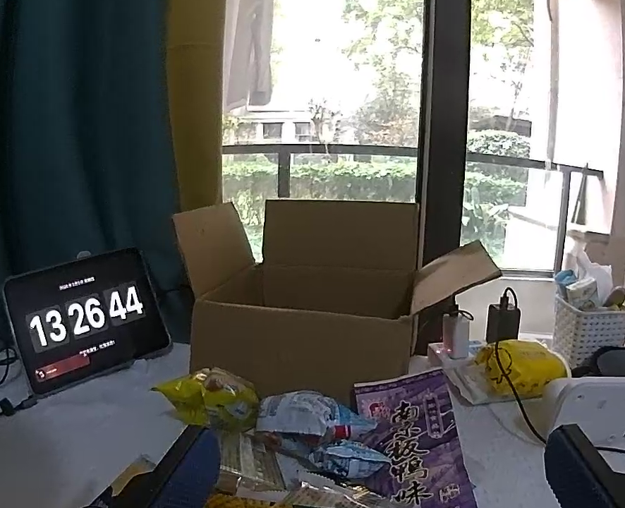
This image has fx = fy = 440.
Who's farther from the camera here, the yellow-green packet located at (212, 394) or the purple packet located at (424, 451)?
The yellow-green packet

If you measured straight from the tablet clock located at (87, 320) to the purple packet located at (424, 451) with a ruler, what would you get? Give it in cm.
51.2 centimetres

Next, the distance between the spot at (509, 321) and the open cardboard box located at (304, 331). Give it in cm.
31.9 centimetres

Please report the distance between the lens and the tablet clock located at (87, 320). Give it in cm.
59.2 centimetres

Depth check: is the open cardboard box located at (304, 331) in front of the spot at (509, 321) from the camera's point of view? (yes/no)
Yes

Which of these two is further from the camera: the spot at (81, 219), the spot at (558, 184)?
The spot at (558, 184)

